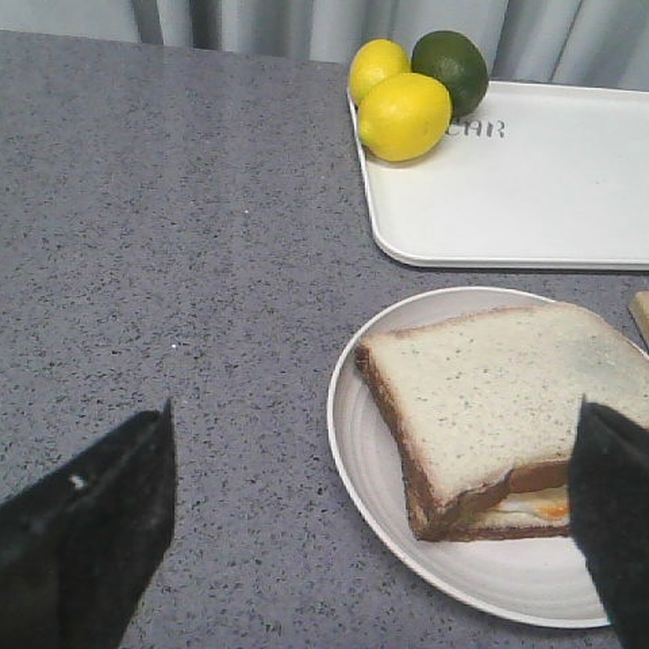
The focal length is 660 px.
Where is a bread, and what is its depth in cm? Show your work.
Pixel: (479, 392)
Opposite edges: (498, 308), (543, 534)
Size in the image = √((543 - 498)² + (534 - 308)²) = 230 px
Physical size ≈ 11.7 cm
Depth = focal length × physical size / size in the image = 660 × 11.7 / 230 = 33.6 cm
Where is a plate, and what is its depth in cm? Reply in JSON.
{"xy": [526, 580], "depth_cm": 30.3}
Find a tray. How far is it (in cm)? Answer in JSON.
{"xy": [560, 176], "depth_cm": 55.7}
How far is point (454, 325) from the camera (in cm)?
35.5
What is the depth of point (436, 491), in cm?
28.2
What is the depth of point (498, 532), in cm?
30.8
